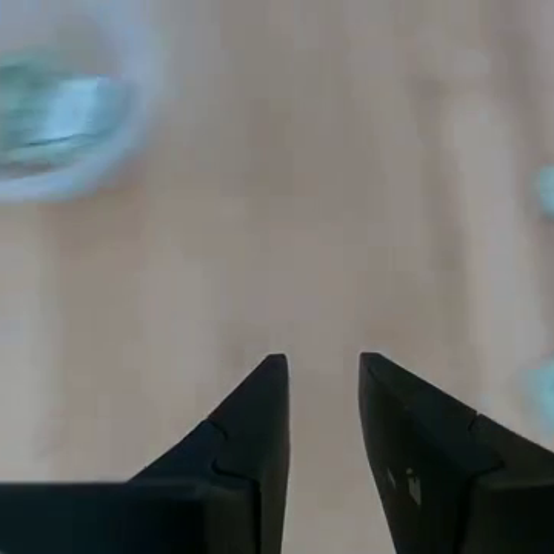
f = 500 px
Looking at the image, is the cup near [10, 99] situated on the gripper's left or right? Use a full sentence. From the hand's current position, the cup near [10, 99] is to the left.
How far is the cup near [10, 99] displaced vertically from the end effector's aim, in the end effector frame, in m? Use a full sentence. In the end effector frame, the vertical misalignment between the approach axis and the cup near [10, 99] is 0.057 metres up.
How far ahead of your fingertips is the cup near [10, 99], counting only the way the gripper faces, in m? Use a full sentence. The fingertips would come level with the cup near [10, 99] after a forward move of 0.151 metres.
